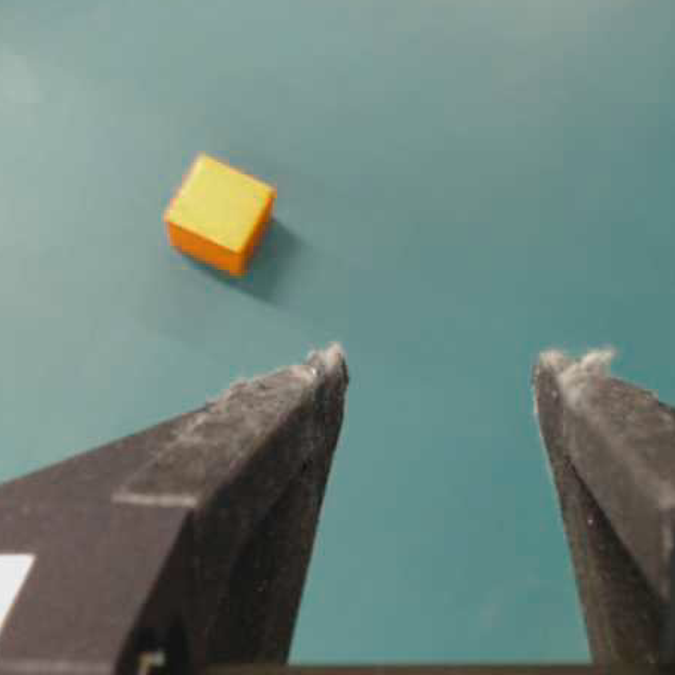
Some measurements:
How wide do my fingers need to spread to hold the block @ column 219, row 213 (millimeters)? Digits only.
31
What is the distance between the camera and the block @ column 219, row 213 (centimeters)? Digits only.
30.0
